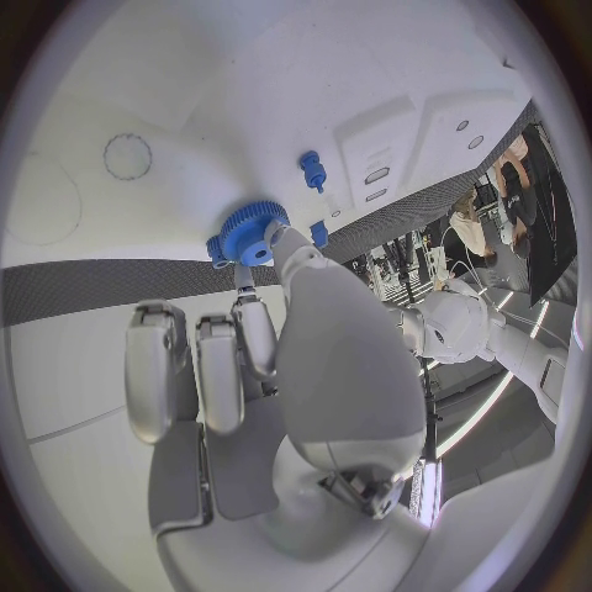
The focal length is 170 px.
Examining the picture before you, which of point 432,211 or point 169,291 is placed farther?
point 432,211

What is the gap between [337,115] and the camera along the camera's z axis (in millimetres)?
69

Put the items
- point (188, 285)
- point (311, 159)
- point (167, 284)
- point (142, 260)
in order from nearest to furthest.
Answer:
1. point (311, 159)
2. point (142, 260)
3. point (167, 284)
4. point (188, 285)

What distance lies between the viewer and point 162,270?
15.5cm

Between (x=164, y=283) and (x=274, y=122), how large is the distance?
21.1 cm

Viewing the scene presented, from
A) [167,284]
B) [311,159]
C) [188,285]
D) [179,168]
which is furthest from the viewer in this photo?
[188,285]

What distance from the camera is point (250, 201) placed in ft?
0.396

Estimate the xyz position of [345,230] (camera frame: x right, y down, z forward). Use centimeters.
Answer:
(9.7, -9.4, 27.3)

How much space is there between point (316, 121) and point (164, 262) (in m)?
0.169

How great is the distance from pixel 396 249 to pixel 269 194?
2.370 ft

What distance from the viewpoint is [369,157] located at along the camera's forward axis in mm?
100

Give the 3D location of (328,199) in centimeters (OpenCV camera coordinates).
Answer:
(3.8, -7.8, 15.3)

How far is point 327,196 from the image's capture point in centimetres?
14.8

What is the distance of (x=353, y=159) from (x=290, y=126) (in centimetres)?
5.4

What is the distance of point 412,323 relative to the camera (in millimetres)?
205

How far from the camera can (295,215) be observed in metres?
0.166

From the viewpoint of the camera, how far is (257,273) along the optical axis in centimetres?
31.1

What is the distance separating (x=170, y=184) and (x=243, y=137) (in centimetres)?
4.6

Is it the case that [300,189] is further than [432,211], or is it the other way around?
[432,211]

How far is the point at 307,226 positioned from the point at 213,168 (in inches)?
5.49

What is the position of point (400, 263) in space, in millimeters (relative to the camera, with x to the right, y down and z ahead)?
(480, -118, 631)

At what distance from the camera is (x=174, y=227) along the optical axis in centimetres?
10.5

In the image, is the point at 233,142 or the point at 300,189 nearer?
the point at 233,142
